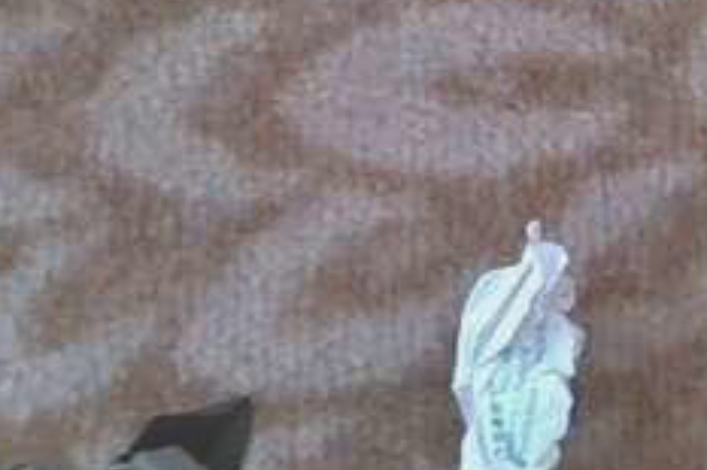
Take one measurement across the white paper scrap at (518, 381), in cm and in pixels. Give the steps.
Actual size ~ 2.4 cm
Edges: (453, 371), (573, 390)
Size in the image = sqrt((573 - 453)**2 + (390 - 371)**2) = 121 px
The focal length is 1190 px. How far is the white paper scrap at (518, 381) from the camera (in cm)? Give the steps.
Depth = focal length * actual size / size in the image = 1190 * 2.4 / 121 = 23.6 cm
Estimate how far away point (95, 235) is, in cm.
24.1
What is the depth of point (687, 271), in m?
0.25
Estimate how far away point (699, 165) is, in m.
0.25
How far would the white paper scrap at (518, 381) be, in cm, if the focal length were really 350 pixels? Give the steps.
Depth = focal length * actual size / size in the image = 350 * 2.4 / 121 = 6.9 cm
